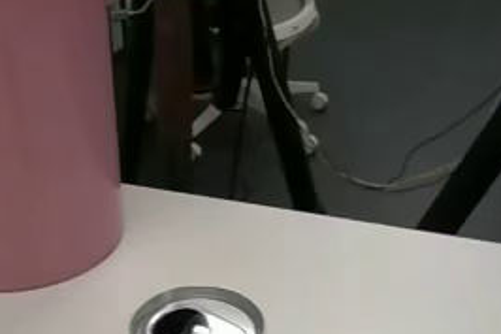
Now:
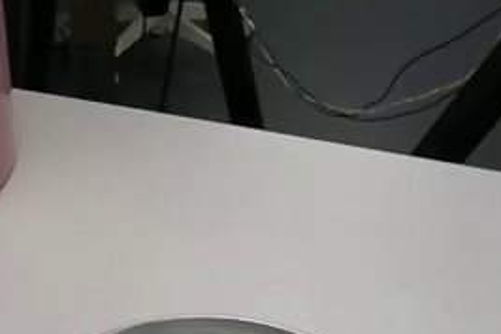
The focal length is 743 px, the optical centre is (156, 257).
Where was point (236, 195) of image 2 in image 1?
[258, 250]
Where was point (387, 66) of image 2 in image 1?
[456, 132]
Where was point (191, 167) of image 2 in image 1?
[232, 233]
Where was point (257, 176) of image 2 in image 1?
[273, 238]
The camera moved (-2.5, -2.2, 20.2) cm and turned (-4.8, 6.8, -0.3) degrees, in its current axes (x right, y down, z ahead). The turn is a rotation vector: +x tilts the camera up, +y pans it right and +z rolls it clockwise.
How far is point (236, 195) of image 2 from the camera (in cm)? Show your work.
Match in image 1: (258, 250)
Lens distortion: small
With the camera's turn undone = (258, 250) rotated by (4.8, -6.8, 0.3) degrees = (170, 188)
Shift in x = 170 - 236 = -66 px
Pixels from centre = 170 - 156 = 14 px
Depth = (focal length * move right - pixels from centre * move ahead) / shift = (743 * (-2.5) - 14 * 20.2) / (-66) = (-1857.5 - 282.8) / (-66) = -2140.3 / (-66) = 32.4 cm
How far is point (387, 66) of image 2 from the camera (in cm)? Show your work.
Match in image 1: (456, 132)
Lens distortion: small
With the camera's turn undone = (456, 132) rotated by (4.8, -6.8, 0.3) degrees = (363, 75)
Shift in x = 363 - 387 = -24 px
Pixels from centre = 363 - 156 = 207 px
Depth = (focal length * move right - pixels from centre * move ahead) / shift = (743 * (-2.5) - 207 * 20.2) / (-24) = (-1857.5 - 4181.4) / (-24) = -6038.9 / (-24) = 251.6 cm
